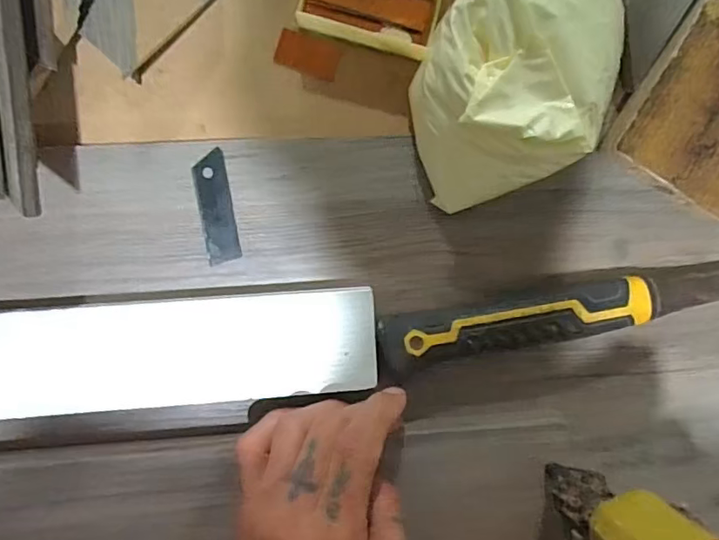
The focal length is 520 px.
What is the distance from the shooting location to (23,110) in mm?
229

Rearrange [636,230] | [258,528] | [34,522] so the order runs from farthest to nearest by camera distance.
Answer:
[636,230], [34,522], [258,528]

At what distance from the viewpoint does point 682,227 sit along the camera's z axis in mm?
302

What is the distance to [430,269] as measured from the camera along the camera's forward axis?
0.954ft

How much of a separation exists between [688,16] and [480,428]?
243mm

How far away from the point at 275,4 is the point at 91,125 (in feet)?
0.377

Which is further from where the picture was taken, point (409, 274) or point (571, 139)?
point (409, 274)

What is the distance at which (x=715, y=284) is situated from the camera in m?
0.289

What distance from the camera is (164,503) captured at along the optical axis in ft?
0.899

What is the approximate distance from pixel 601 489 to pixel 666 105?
200mm

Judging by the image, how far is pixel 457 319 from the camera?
270 mm

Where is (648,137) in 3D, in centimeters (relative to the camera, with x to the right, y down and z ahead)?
(15.2, -7.0, 27.6)

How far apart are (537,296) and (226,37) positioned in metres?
0.216

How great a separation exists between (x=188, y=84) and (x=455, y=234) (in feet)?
0.540

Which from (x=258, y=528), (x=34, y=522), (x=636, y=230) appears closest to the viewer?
(x=258, y=528)

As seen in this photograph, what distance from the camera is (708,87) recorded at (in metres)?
0.275

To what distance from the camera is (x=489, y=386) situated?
0.306 metres

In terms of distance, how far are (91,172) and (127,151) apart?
2.1 cm

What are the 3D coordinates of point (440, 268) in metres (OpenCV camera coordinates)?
(0.045, -0.001, 0.291)

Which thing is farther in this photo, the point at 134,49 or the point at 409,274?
the point at 409,274

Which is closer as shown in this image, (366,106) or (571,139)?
(571,139)

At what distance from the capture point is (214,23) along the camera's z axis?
274mm

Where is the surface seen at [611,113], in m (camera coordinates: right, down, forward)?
(0.143, -0.089, 0.296)
